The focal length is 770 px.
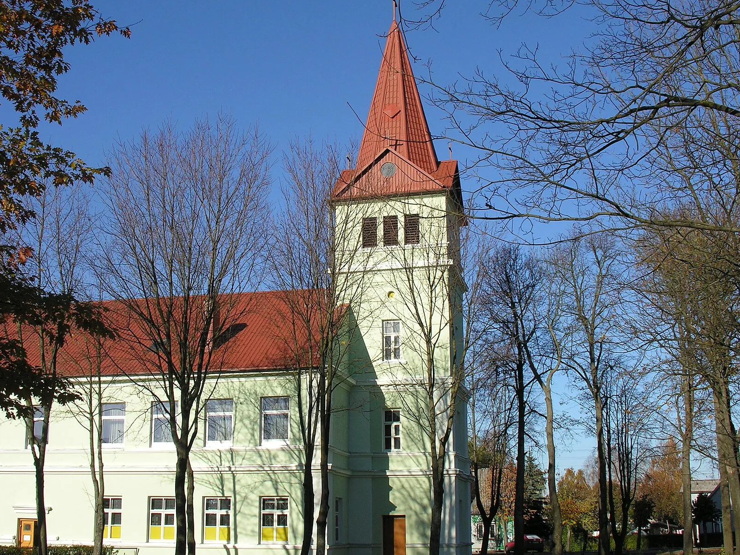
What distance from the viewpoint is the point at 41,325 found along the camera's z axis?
10226 millimetres

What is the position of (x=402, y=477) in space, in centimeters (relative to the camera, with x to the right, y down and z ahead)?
(125, 792, 3055)

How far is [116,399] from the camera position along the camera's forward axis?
29.7 metres

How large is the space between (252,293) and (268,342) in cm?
658

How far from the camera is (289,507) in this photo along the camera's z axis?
89.5 ft

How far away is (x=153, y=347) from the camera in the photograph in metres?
30.2

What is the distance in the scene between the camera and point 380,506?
99.9ft

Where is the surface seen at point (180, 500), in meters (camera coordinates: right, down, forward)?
(-4.91, 5.78, 19.70)

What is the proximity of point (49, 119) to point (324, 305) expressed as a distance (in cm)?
1193

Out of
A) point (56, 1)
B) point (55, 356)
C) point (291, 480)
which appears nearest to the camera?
point (56, 1)

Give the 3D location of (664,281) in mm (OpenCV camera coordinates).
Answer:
(6957, 87, 18588)

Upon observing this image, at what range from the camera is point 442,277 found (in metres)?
27.0

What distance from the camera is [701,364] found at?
1962 centimetres

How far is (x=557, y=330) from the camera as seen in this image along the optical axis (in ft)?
131

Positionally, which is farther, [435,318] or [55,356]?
[435,318]

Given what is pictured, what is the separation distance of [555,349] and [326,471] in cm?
2097

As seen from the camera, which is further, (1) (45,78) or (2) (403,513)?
(2) (403,513)

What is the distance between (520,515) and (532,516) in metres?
21.7

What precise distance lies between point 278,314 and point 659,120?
19997mm

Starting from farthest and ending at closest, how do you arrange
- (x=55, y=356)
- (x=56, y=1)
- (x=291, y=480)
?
(x=291, y=480), (x=55, y=356), (x=56, y=1)

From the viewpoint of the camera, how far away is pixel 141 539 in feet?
91.0

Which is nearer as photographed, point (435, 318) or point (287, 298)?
point (287, 298)

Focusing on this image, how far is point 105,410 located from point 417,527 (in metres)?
13.0
